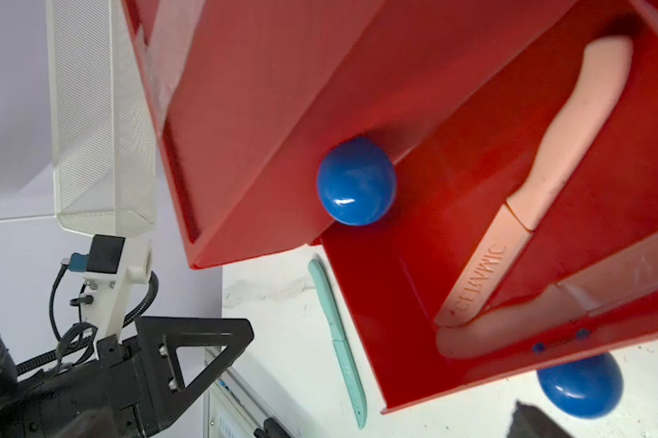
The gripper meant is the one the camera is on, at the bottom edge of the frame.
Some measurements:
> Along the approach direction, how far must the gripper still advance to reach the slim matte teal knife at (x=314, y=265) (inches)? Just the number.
13.7
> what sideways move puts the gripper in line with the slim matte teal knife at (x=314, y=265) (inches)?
right by 0.3
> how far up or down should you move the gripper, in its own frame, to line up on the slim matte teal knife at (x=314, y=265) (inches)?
down by 8.1
